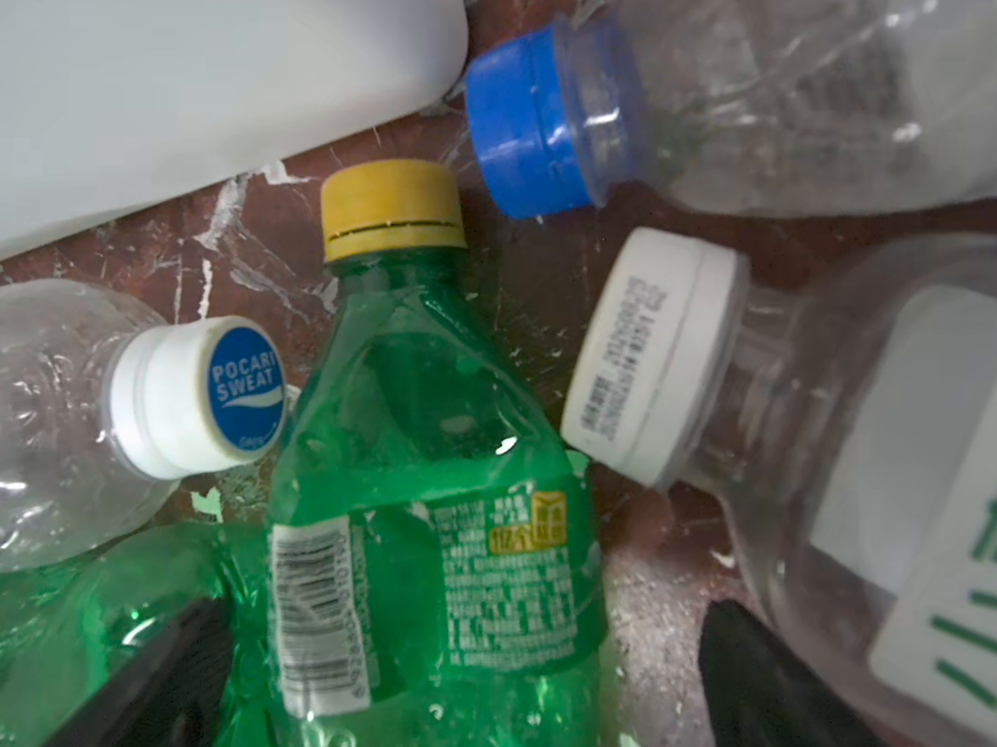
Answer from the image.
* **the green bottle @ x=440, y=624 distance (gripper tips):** 9 millimetres
